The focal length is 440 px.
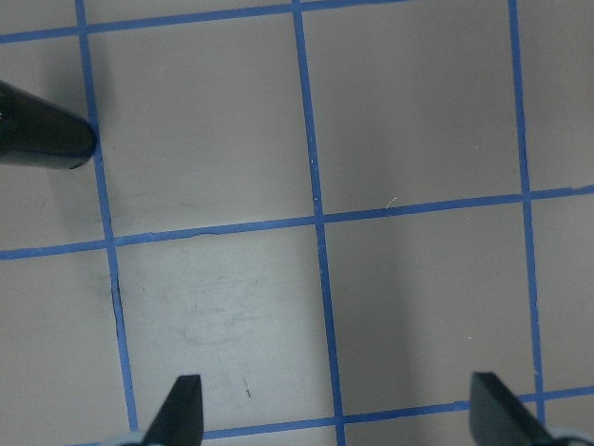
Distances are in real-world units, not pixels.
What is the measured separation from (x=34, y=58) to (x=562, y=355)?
694 mm

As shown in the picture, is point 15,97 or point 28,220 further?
point 28,220

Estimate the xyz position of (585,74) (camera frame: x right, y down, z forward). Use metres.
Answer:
(0.329, -0.169, 0.495)

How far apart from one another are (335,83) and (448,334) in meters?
0.32

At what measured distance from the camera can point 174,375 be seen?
0.51 meters

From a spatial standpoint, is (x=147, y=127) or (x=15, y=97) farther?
(x=147, y=127)

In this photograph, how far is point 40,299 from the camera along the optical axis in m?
0.51

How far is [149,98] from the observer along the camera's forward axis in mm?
494

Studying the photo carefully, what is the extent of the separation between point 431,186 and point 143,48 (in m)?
0.36

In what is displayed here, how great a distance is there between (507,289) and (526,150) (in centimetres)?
16.1

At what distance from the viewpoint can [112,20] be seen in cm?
48.9

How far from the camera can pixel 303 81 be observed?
1.621 ft

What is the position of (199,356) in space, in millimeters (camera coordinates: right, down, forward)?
(-113, 154, 511)

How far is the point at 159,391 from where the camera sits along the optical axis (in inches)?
20.17

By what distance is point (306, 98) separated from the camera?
495 mm

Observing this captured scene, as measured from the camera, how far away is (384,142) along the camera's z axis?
0.50m

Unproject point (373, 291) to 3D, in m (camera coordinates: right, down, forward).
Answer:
(0.088, 0.079, 0.508)

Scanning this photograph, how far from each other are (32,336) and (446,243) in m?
0.49

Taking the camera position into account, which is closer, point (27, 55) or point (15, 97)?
point (15, 97)

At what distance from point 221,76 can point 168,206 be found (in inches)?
6.23

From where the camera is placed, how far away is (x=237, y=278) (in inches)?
19.91
